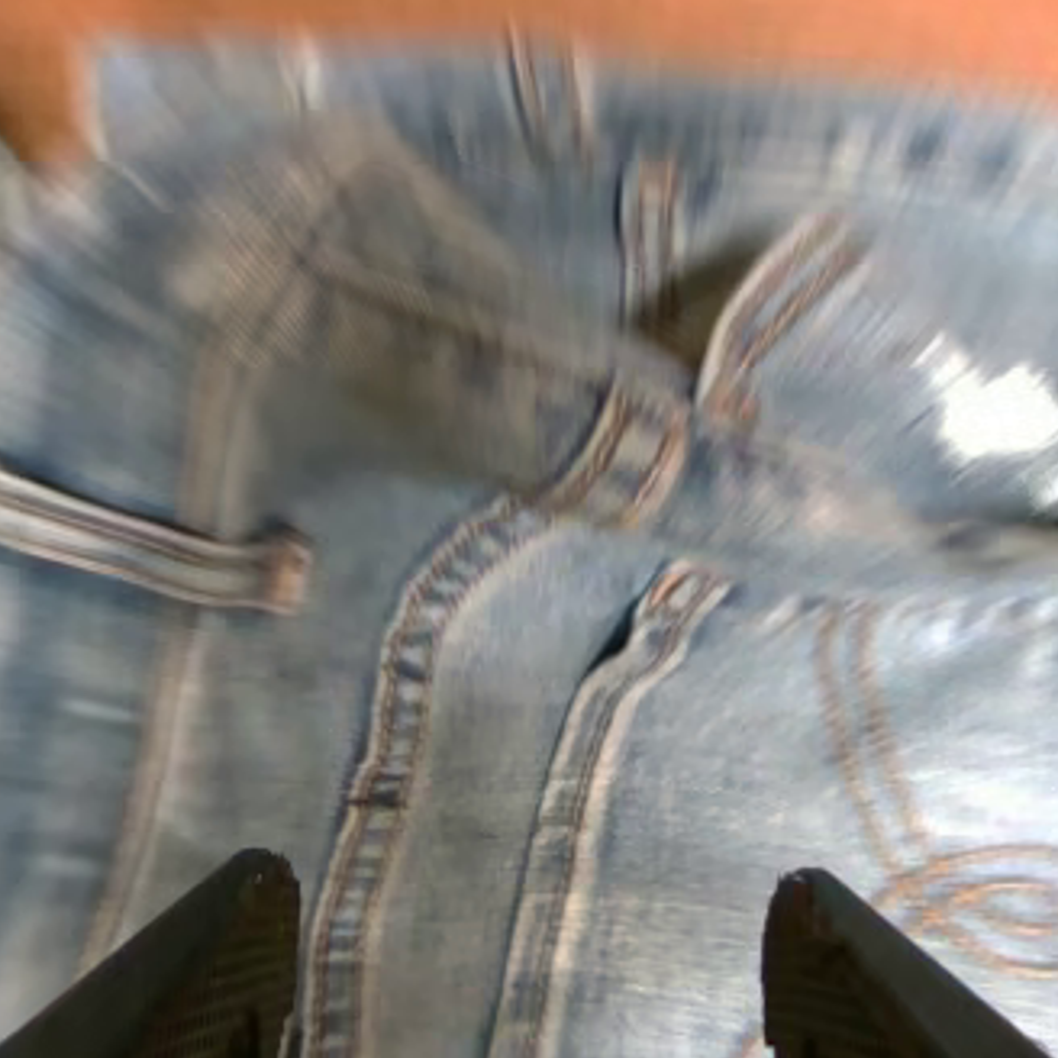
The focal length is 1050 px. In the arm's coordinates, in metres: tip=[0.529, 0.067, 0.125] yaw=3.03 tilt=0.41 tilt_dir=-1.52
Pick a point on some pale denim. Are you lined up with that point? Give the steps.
Pale denim: pixel (675, 488)
Where the gripper would land: (574, 676)
Error right in the image ≈ 0.019 m
Error up in the image ≈ 0.036 m
Image right, in the arm's axes = (cos(yaw), sin(yaw)) = (cos(3.03), sin(3.03)) = (-0.994, 0.111)
Image up, in the arm's axes = (-sin(yaw), cos(yaw)) = (-0.111, -0.994)
Move = error right * image right + error up * image up = 0.019 * (-0.994, 0.111) + 0.036 * (-0.111, -0.994) = (-0.023, -0.034) m
Goal = tip + move = (0.529, 0.067) + (-0.023, -0.034) = (0.506, 0.033) m
Distance to move = sqrt((-0.023)^2 + (-0.034)^2) = 0.041 m
Lined up (within 0.02 m)? 0.041 >= 0.02, so no
